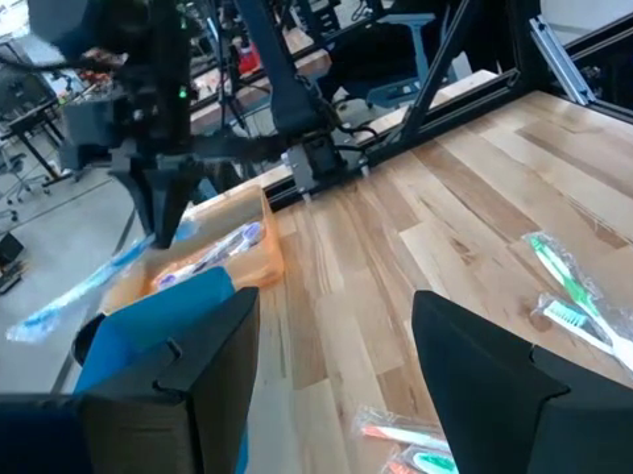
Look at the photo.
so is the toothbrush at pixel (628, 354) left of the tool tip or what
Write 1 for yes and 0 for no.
0
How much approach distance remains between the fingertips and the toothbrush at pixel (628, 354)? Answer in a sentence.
In the gripper's forward direction, the gap from the tips to the toothbrush at pixel (628, 354) measures 16.8 centimetres.
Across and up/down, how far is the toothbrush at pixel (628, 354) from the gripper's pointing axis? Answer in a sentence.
The sideways and vertical offset from the gripper's axis to the toothbrush at pixel (628, 354) is 22.8 centimetres to the right and 13.0 centimetres down.
